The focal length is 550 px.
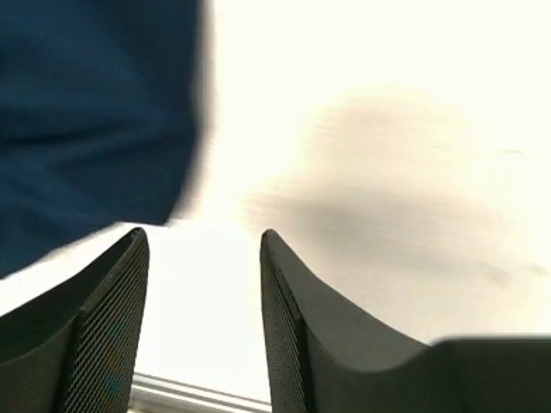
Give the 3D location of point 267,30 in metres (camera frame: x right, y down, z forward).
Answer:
(-0.003, -0.071, 0.217)

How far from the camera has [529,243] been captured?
23.5 centimetres

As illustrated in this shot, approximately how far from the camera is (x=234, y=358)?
0.970ft

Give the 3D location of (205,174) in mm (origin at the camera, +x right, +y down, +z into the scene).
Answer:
(-32, -15, 251)

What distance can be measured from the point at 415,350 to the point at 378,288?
187 mm

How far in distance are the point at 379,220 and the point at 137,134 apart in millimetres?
112

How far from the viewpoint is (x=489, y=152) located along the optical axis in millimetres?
222

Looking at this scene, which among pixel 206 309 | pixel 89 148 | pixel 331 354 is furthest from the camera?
pixel 206 309

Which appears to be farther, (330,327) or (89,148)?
(89,148)

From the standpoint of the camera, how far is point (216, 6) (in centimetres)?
21.6

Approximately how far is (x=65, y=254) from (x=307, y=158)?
15.3 cm

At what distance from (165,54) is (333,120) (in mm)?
74

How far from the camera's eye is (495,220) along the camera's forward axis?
9.21 inches

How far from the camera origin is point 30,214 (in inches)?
10.40

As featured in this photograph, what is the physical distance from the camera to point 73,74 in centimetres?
21.9

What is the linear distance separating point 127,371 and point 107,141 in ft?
0.462

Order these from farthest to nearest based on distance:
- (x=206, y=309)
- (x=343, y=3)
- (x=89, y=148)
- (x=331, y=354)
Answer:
1. (x=206, y=309)
2. (x=89, y=148)
3. (x=343, y=3)
4. (x=331, y=354)

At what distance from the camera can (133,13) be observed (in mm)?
212

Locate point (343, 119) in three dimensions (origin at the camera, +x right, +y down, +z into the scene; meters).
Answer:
(0.028, -0.036, 0.227)

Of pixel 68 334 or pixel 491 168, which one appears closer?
pixel 68 334

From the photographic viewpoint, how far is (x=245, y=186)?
25.0cm

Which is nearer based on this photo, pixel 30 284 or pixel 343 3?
pixel 343 3

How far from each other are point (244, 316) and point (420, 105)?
0.136 meters
